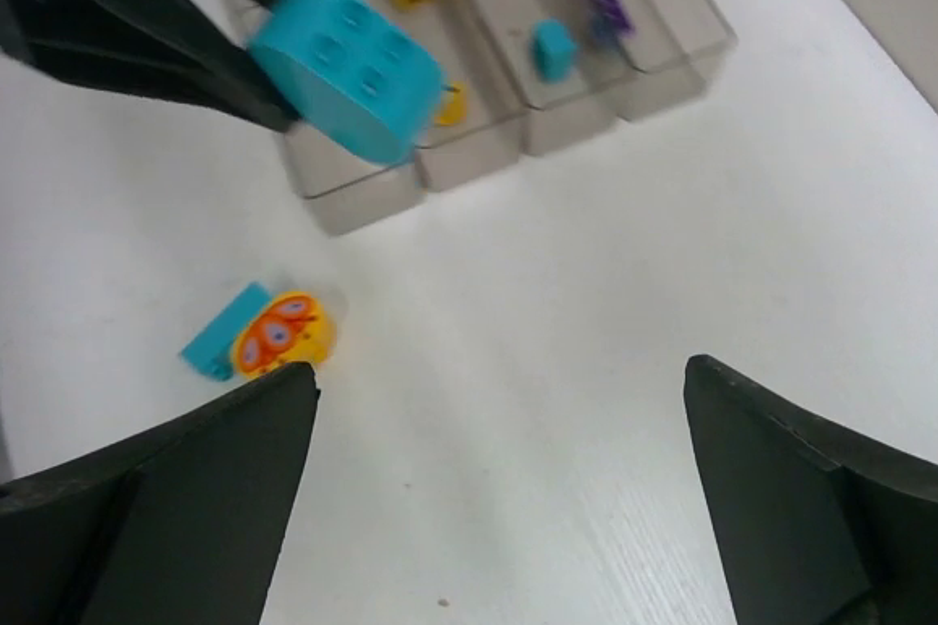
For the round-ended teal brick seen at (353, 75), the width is 6 centimetres.
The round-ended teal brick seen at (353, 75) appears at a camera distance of 21 centimetres.
